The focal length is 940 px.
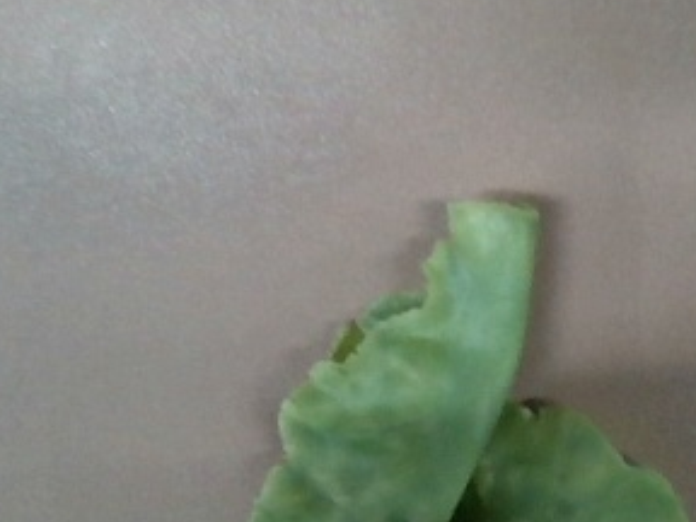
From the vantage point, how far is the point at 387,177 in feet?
0.63

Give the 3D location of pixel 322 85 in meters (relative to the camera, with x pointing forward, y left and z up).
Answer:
(0.192, 0.005, 0.035)

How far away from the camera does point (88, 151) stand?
20.5 centimetres

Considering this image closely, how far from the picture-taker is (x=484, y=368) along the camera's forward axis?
0.18m

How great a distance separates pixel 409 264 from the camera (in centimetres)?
19.6

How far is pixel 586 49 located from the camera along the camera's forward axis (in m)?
0.18

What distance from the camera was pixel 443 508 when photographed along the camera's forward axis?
0.19 meters

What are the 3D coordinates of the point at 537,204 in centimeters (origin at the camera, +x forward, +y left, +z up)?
(18.8, -3.8, 1.1)

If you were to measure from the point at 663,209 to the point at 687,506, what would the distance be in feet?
0.21

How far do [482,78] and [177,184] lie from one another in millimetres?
68

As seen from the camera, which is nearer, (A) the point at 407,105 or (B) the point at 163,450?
(A) the point at 407,105

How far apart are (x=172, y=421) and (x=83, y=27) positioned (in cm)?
8.7

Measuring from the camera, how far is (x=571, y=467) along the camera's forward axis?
191 millimetres

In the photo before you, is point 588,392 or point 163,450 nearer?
point 588,392

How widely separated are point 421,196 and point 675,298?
0.06 meters

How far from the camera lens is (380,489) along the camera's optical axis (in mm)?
194

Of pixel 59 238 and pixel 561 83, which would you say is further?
pixel 59 238

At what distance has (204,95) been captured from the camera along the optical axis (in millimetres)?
197

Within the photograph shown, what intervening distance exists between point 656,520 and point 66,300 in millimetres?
137

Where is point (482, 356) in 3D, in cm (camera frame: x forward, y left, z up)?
(18.3, -2.7, -1.9)

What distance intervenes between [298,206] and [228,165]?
1.7 cm
